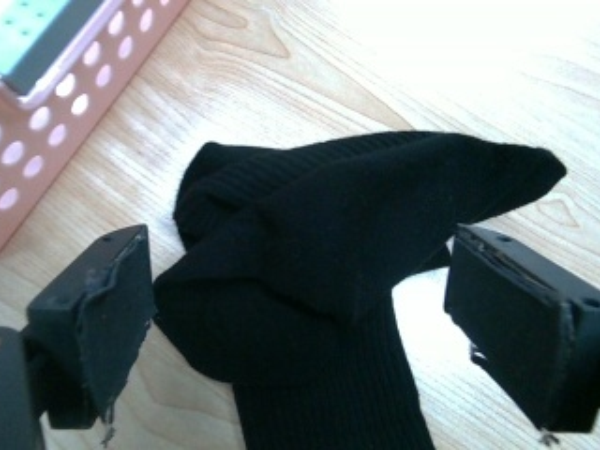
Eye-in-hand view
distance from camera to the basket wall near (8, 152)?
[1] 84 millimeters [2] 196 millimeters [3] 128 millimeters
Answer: [3] 128 millimeters
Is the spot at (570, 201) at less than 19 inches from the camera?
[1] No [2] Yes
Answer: [2] Yes
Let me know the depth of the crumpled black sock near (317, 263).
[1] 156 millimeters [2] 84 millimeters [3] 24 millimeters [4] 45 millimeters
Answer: [1] 156 millimeters
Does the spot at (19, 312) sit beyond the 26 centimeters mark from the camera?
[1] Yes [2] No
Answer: [2] No
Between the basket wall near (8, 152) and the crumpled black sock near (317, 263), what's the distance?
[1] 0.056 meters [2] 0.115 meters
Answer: [2] 0.115 meters
